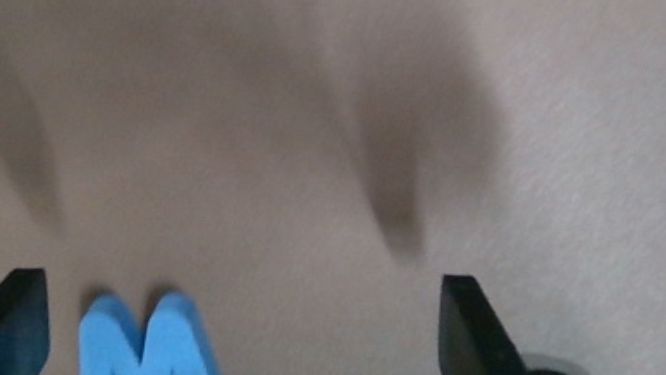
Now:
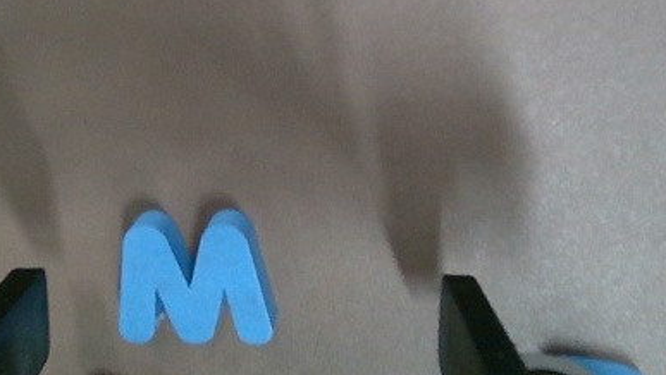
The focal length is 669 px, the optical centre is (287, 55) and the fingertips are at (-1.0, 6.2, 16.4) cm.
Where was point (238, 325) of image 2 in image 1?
out of view
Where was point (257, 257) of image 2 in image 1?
[200, 336]
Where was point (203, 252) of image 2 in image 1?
[151, 335]
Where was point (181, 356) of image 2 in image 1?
out of view
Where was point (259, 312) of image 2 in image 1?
out of view
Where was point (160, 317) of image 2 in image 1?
out of view
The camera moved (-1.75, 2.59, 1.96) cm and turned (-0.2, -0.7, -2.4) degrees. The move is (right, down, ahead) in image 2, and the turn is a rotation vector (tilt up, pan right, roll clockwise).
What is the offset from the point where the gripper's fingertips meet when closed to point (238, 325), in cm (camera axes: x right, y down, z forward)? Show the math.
Match in image 1: out of view, so can't triangulate
Depth by eye ~ 16.0 cm
Right of the camera = (x - centre x) * depth / focal length = (238 - 287) * 16.0 / 669 = -1.2 cm
Down from the camera = (y - centre y) * depth / focal length = (325 - 55) * 16.0 / 669 = 6.5 cm
From the fingertips = (right, down, depth) - fingertips = (-1.2, 6.5, 16.0) - (-1.0, 6.2, 16.4) = (-0.2, 0.3, -0.4) cm
Is that point where the fingertips would close? yes
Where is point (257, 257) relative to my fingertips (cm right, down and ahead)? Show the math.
Match in image 1: (200, 336)
Lens distortion: small
Without the rotation = (200, 336) rotated by (0.2, 0.7, 2.4) degrees = (197, 329)
Shift in y = 329 - 257 = 72 px
Pixels from centre = 329 - 55 = 274 px
Depth = (focal length * move down - pixels from centre * move ahead) / shift = (669 * 2.59 - 274 * 1.96) / 72 = (1732.71 - 537.04) / 72 = 1195.67 / 72 = 16.6 cm
Right of the camera = (x - centre x) * depth / focal length = (257 - 287) * 16.6 / 669 = -0.7 cm
Down from the camera = (y - centre y) * depth / focal length = (257 - 55) * 16.6 / 669 = 5.0 cm
From the fingertips = (right, down, depth) - fingertips = (-0.7, 5.0, 16.6) - (-1.0, 6.2, 16.4) = (0.3, -1.2, 0.2) cm
Is that point where the fingertips would close? maybe
